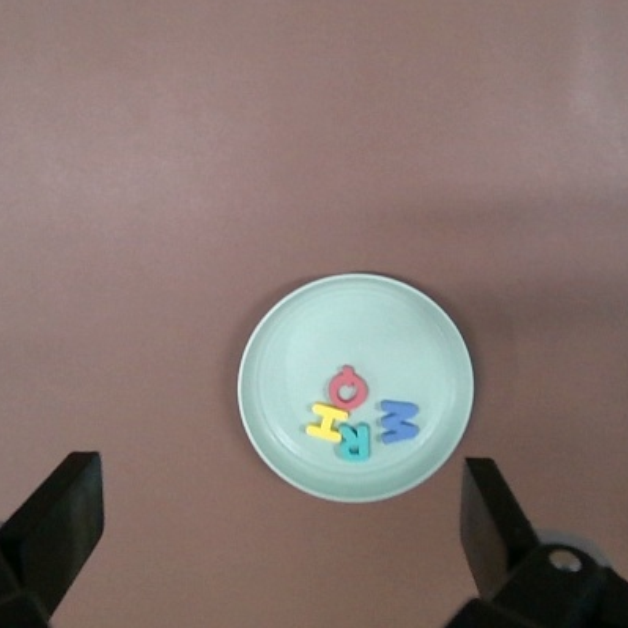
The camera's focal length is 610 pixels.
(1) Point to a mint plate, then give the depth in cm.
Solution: [350, 323], 53.2 centimeters
